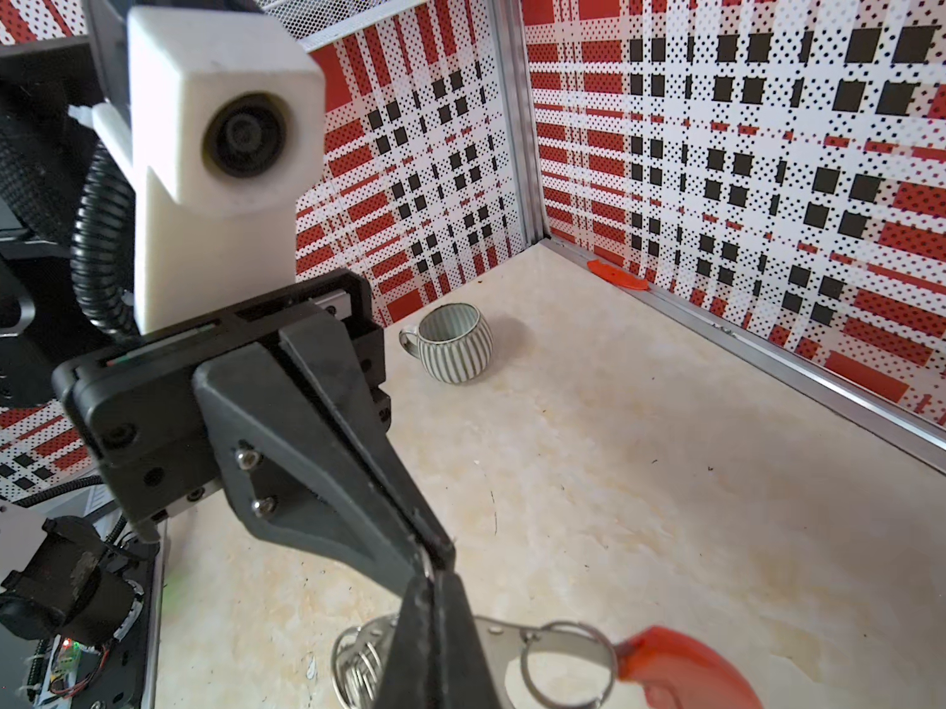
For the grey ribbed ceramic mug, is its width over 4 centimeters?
Yep.
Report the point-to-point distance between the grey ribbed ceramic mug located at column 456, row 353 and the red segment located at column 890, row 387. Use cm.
Roughly 44.5 centimeters.
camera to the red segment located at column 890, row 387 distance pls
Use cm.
Roughly 42.5 centimeters.
